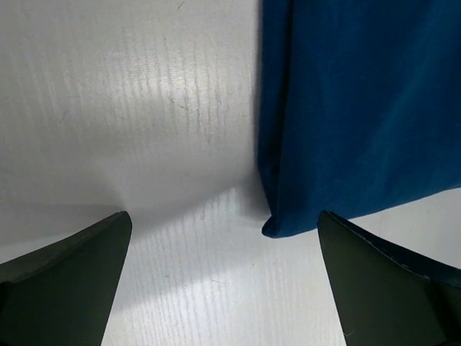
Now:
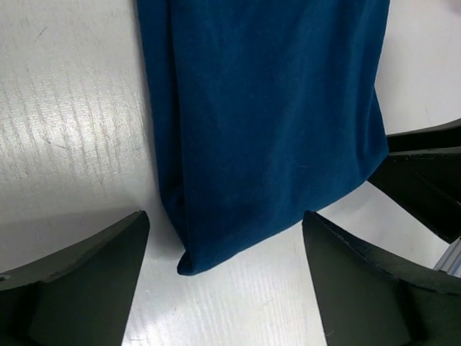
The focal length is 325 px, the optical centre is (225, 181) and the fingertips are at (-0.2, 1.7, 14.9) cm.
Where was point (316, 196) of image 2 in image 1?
[411, 187]
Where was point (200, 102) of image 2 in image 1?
[306, 79]
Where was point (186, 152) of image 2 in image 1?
[286, 124]
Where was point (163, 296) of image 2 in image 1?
[244, 251]
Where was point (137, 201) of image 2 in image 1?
[236, 162]
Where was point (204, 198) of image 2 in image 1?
[296, 170]
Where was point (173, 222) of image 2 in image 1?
[265, 187]
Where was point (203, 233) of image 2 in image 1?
[291, 202]
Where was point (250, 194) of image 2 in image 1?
[343, 174]
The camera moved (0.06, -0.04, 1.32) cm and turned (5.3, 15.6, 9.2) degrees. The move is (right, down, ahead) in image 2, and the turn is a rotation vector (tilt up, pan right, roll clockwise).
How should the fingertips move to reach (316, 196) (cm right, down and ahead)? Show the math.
In image 1: (411, 187)
Lens distortion: small
Corrected for the turn = (411, 187) rotated by (-5.3, -15.6, -9.2) degrees = (309, 195)
Shift in x = 309 - 316 = -7 px, too small to triangulate
Depth ~ 20.6 cm
Right of the camera = (x - centre x) * depth / focal length = (316 - 225) * 20.6 / 325 = 5.8 cm
Down from the camera = (y - centre y) * depth / focal length = (196 - 181) * 20.6 / 325 = 1.0 cm
From the fingertips = (right, down, depth) - fingertips = (5.8, 1.0, 20.6) - (-0.2, 1.7, 14.9) = (6.0, -0.7, 5.7) cm
Between the fingers? no
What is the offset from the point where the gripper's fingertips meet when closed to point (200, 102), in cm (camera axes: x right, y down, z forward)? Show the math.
In image 1: (306, 79)
Lens distortion: small
Corrected for the turn = (306, 79) rotated by (-5.3, -15.6, -9.2) degrees = (201, 109)
Shift in y = 109 - 102 = 7 px, too small to triangulate
Depth ~ 14.6 cm
Right of the camera = (x - centre x) * depth / focal length = (200 - 225) * 14.6 / 325 = -1.1 cm
Down from the camera = (y - centre y) * depth / focal length = (102 - 181) * 14.6 / 325 = -3.5 cm
From the fingertips = (right, down, depth) - fingertips = (-1.1, -3.5, 14.6) - (-0.2, 1.7, 14.9) = (-0.9, -5.2, -0.3) cm
Between the fingers? no
